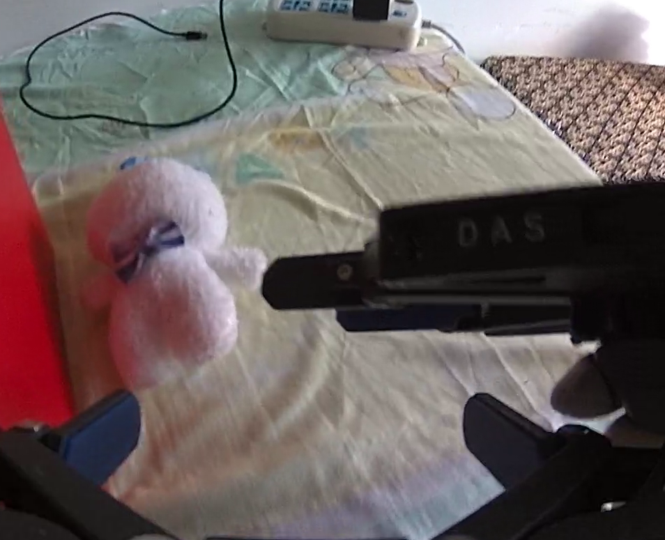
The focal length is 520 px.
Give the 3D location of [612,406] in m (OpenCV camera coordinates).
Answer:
(0.087, 0.042, 0.140)

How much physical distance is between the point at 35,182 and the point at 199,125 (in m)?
0.139

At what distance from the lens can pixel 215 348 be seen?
23.8cm

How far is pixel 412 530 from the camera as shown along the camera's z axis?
8.30 inches

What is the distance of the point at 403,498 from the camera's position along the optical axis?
22.1 centimetres

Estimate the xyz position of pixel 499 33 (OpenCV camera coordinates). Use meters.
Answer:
(0.294, -0.411, 0.803)

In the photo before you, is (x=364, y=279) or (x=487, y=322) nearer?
(x=364, y=279)

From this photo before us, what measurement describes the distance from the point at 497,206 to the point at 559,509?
63mm

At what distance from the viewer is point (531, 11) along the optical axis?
791 millimetres

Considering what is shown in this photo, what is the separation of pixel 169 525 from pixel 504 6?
874 mm

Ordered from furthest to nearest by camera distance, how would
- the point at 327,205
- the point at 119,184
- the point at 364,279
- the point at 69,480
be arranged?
the point at 327,205, the point at 119,184, the point at 364,279, the point at 69,480

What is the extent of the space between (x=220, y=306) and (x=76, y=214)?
0.162 meters

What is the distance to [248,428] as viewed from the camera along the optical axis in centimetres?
24.1

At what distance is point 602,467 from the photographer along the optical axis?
0.267ft

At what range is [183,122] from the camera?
15.94 inches

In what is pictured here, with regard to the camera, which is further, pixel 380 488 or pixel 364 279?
pixel 380 488

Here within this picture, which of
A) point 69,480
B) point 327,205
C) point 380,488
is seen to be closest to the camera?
point 69,480

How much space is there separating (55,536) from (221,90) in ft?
1.446

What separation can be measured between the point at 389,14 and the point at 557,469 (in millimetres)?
517

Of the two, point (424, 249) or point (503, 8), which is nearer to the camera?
point (424, 249)

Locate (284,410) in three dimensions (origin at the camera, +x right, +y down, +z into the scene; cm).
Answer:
(-2.4, 6.9, 24.9)

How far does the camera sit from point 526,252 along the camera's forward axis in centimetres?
10.4

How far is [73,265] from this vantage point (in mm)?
300
